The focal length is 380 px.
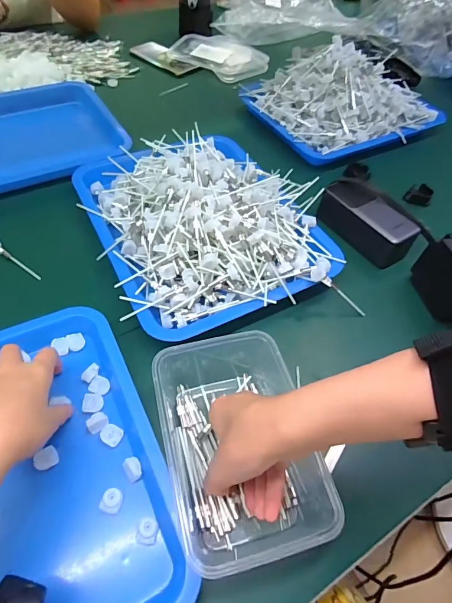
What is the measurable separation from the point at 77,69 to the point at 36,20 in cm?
30.5

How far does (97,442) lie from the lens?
1.123 feet

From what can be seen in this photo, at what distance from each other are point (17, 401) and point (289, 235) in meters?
0.340

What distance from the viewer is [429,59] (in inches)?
35.31

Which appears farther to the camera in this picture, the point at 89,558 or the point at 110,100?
the point at 110,100

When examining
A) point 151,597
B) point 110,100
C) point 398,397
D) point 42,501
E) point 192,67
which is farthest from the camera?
point 192,67

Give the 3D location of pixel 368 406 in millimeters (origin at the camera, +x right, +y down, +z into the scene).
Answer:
(78, 57, 211)

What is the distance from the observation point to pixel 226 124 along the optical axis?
72.7 centimetres

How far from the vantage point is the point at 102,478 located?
1.080 ft

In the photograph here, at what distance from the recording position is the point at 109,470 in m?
0.333

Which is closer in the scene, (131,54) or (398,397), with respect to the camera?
(398,397)

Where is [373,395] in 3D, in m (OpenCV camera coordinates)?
(0.080, 0.051, 0.211)

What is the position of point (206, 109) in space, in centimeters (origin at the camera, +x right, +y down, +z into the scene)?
(-3.9, -38.7, 74.6)

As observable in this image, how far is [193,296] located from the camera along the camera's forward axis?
0.412m

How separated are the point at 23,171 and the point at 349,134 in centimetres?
54.2

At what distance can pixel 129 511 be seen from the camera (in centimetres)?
31.7

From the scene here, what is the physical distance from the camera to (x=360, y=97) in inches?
25.51

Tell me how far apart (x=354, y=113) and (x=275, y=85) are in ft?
0.507

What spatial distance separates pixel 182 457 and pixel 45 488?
118 millimetres

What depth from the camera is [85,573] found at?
0.294m

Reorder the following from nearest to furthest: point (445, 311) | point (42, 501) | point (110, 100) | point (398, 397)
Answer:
1. point (398, 397)
2. point (42, 501)
3. point (445, 311)
4. point (110, 100)

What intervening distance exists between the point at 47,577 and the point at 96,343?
197 millimetres

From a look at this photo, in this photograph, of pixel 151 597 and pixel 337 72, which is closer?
pixel 151 597
